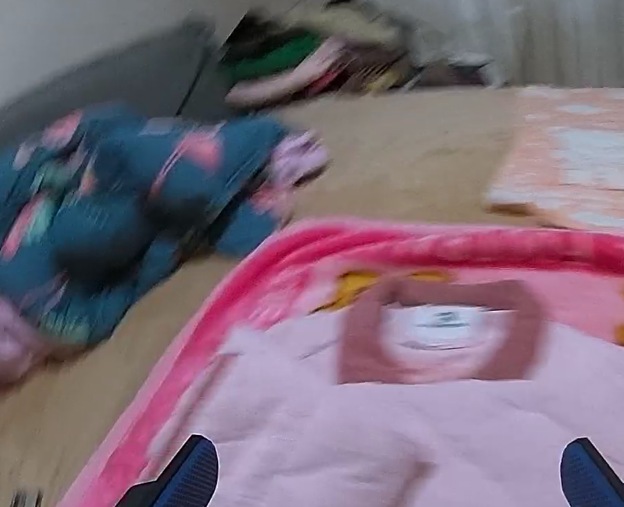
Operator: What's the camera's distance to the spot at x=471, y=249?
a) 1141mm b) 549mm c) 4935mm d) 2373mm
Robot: b
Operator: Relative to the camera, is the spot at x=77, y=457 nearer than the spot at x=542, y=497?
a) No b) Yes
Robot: a
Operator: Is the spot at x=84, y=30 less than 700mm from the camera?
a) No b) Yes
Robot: a
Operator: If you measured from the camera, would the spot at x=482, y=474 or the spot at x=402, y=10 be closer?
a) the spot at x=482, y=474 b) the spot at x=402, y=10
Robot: a
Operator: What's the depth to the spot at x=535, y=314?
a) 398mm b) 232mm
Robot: a
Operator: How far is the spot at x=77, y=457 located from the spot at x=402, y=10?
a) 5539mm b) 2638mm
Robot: b
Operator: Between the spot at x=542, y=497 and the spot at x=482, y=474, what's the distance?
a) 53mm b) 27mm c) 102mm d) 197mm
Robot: a
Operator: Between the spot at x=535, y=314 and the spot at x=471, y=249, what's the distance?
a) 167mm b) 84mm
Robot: a
